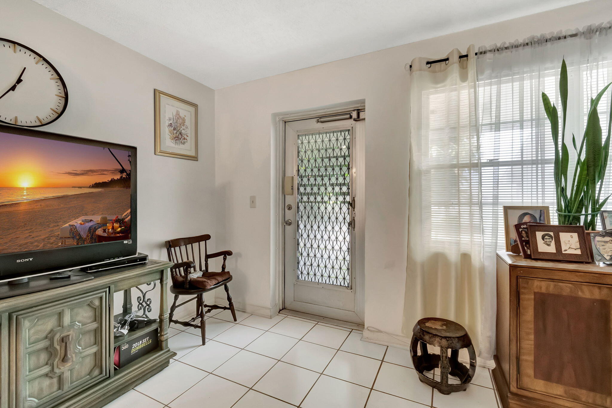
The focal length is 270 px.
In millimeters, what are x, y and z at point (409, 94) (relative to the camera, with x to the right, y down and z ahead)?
(881, -937, 2338)

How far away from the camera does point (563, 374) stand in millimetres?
1519

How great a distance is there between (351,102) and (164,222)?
7.16ft

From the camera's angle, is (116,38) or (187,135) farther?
(187,135)

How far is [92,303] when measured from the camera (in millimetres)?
1669

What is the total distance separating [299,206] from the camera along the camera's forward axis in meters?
3.10

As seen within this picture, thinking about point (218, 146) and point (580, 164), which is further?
point (218, 146)

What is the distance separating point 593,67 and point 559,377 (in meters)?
1.90

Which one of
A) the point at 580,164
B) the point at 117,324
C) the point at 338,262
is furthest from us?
the point at 338,262

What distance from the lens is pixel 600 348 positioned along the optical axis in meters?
1.44

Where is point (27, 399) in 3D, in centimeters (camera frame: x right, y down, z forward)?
(-142, 100, 140)

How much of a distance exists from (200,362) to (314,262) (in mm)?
1410

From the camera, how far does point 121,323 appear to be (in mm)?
2021

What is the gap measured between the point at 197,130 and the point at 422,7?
2436 millimetres

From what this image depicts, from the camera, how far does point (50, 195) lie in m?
1.75

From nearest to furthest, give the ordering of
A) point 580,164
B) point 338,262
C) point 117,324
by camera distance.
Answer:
point 580,164, point 117,324, point 338,262

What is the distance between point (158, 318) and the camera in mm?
2346

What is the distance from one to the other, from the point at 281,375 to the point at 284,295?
1230 mm

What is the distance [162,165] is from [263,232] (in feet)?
4.02

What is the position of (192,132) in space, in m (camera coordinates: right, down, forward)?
(-1.26, -0.80, 3.04)

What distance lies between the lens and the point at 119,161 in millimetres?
2080

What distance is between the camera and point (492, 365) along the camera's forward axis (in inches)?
80.4

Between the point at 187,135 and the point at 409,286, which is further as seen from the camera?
the point at 187,135
